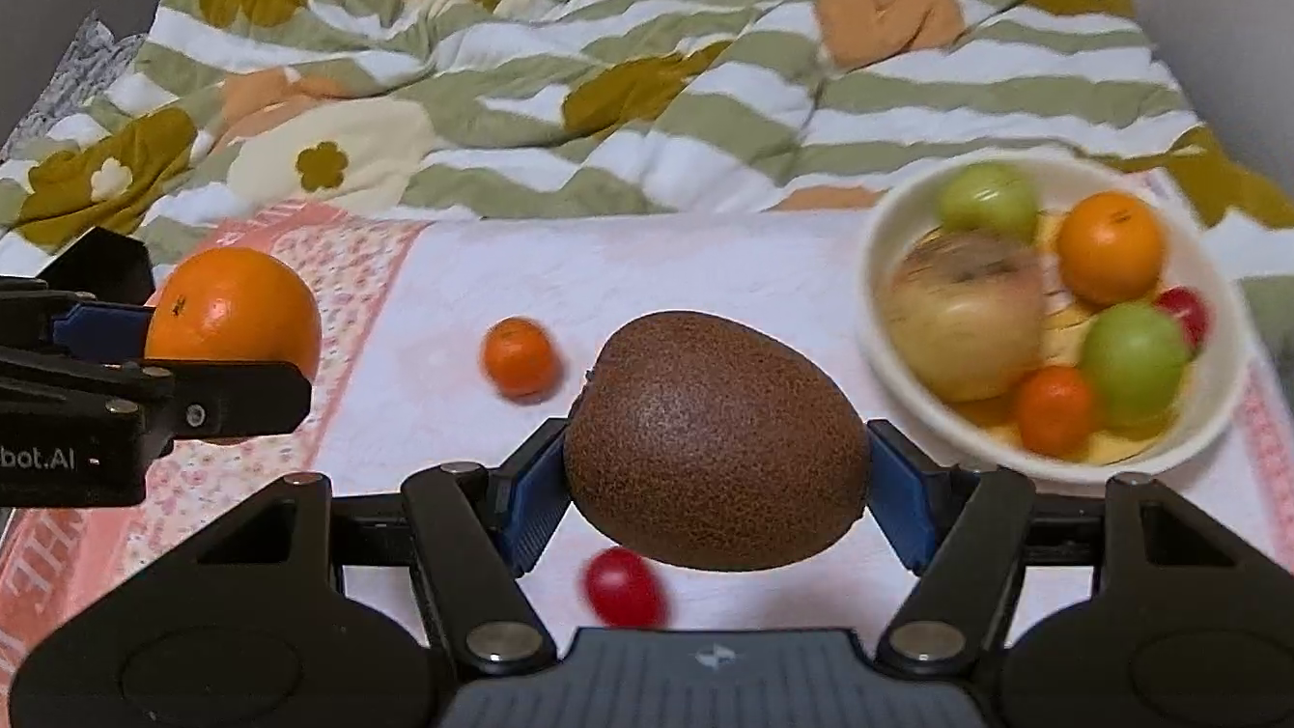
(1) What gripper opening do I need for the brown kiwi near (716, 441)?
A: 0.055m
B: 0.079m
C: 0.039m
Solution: A: 0.055m
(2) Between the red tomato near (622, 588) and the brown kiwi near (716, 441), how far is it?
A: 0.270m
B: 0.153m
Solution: B: 0.153m
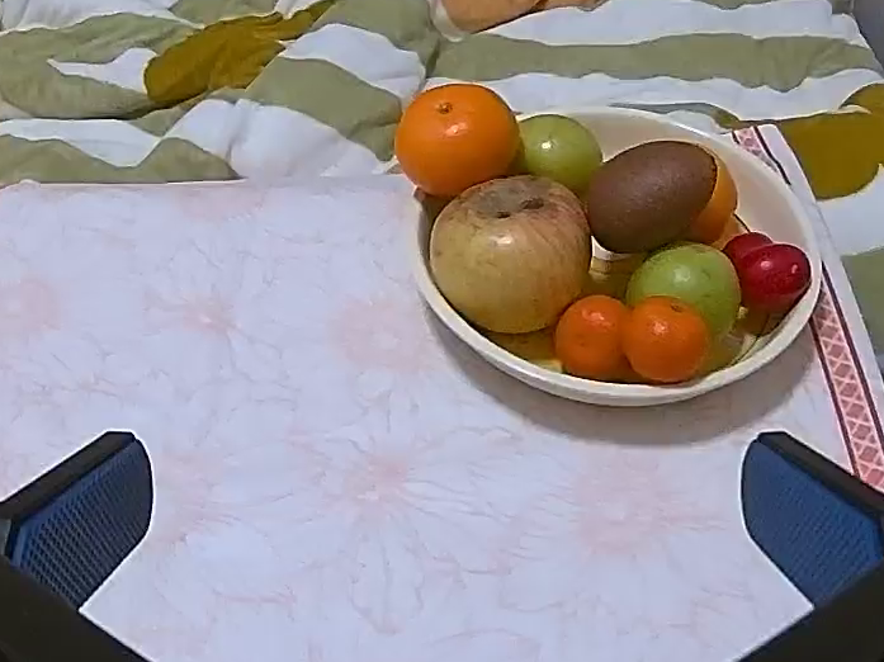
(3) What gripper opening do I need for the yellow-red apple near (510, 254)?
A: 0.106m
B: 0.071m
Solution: B: 0.071m
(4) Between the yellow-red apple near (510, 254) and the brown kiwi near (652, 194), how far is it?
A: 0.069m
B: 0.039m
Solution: A: 0.069m
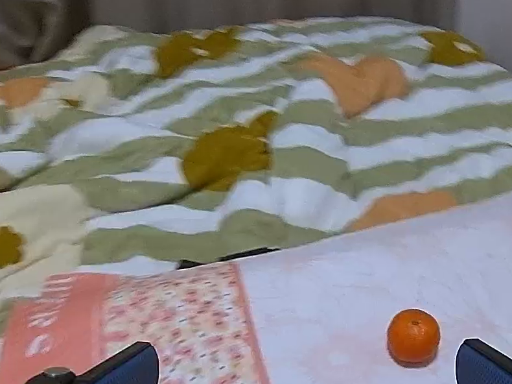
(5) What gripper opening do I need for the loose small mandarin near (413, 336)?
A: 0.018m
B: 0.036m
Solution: B: 0.036m
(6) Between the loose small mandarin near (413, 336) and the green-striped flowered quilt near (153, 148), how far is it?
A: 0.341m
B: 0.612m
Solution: B: 0.612m
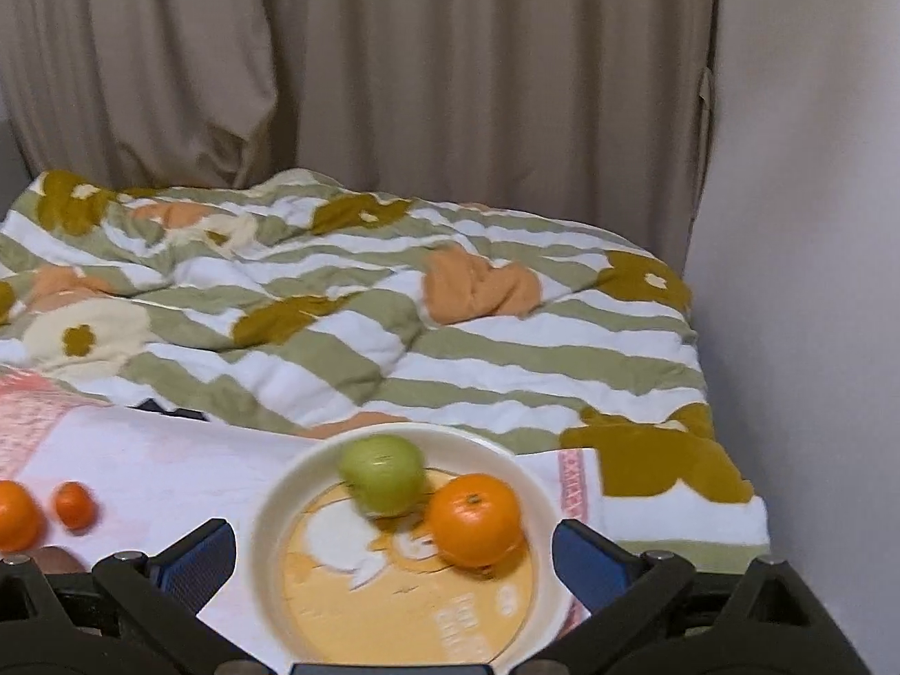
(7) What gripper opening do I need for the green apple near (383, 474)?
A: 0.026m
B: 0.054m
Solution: B: 0.054m
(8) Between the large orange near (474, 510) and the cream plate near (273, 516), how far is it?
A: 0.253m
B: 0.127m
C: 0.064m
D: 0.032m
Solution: B: 0.127m
